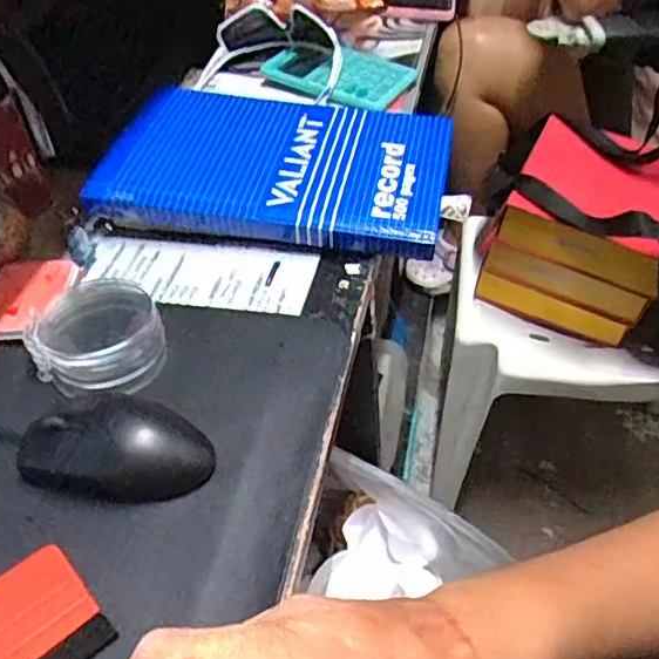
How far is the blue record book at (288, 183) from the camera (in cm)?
59.6
